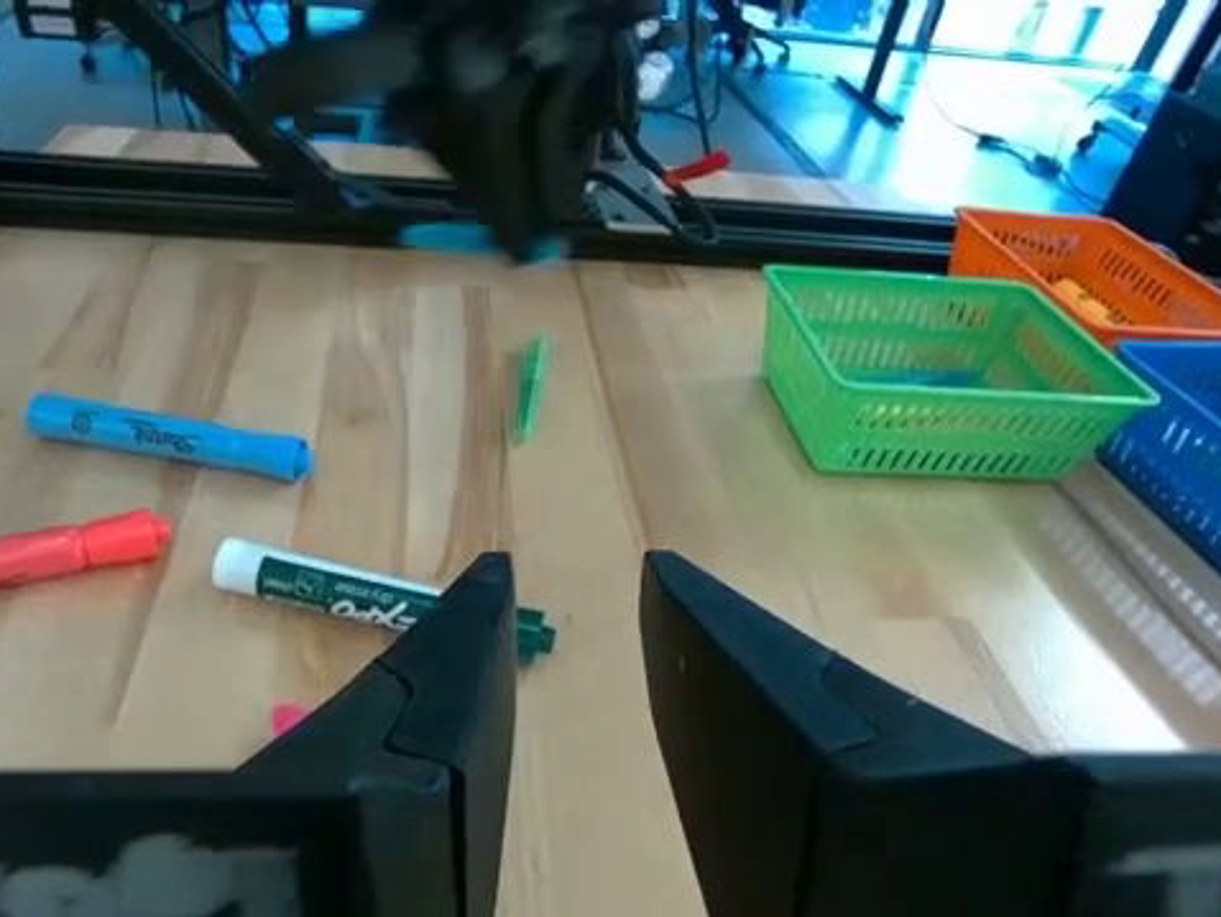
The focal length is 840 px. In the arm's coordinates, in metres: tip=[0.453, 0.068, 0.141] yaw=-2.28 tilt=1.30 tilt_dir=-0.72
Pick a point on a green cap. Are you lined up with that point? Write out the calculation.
Green cap: at (535, 637)
Where the gripper would land if it went straight down: below the image
Gap right in the image ≈ 0.003 m
Gap up in the image ≈ 0.110 m
Image right, in the arm's axes = (cos(yaw), sin(yaw)) = (cos(-2.28), sin(-2.28)) = (-0.651, -0.759)
Image up, in the arm's axes = (-sin(yaw), cos(yaw)) = (0.759, -0.651)
Move = gap right × image right + gap up × image up = 0.003 × (-0.651, -0.759) + 0.110 × (0.759, -0.651) = (0.082, -0.074) m
New position = tip + move = (0.453, 0.068) + (0.082, -0.074) = (0.535, -0.006) m
Length of the move = √(0.082² + (-0.074)²) = 0.110 m
Lined up (within 0.02 m)? 0.110 ≥ 0.02, so no
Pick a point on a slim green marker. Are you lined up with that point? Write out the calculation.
Slim green marker: at (532, 392)
Where the gripper would land if it went straight down: below the image
Gap right in the image ≈ 0.005 m
Gap up in the image ≈ 0.269 m
Image right, in the arm's axes = (cos(yaw), sin(yaw)) = (cos(-2.28), sin(-2.28)) = (-0.651, -0.759)
Image up, in the arm's axes = (-sin(yaw), cos(yaw)) = (0.759, -0.651)
Move = gap right × image right + gap up × image up = 0.005 × (-0.651, -0.759) + 0.269 × (0.759, -0.651) = (0.201, -0.179) m
New position = tip + move = (0.453, 0.068) + (0.201, -0.179) = (0.654, -0.111) m
Length of the move = √(0.201² + (-0.179)²) = 0.269 m
Lined up (within 0.02 m)? 0.269 ≥ 0.02, so no
